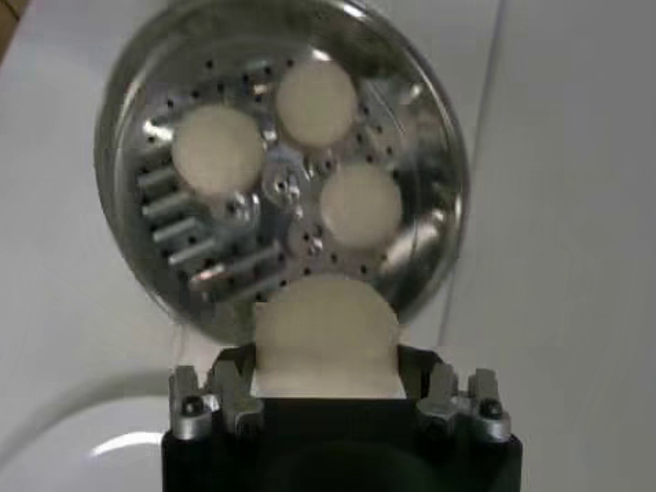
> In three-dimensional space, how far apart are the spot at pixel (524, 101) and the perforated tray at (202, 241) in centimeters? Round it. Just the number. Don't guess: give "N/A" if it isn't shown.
53
